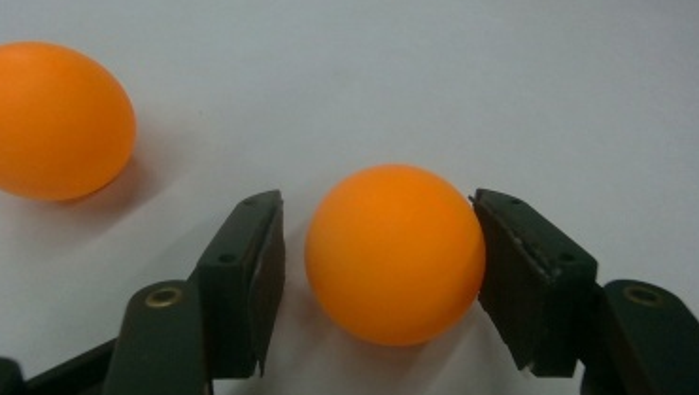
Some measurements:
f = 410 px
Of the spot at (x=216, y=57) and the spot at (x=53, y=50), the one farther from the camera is the spot at (x=216, y=57).
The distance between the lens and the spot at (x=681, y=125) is 0.161 meters.
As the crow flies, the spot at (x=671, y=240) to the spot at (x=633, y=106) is 0.061 meters.
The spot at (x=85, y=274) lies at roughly 0.103 meters from the camera.
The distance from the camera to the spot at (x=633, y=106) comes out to 0.164 meters.
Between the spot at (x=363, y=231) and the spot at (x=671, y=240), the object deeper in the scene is the spot at (x=671, y=240).
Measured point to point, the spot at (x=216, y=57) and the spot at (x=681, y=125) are 0.181 meters apart.
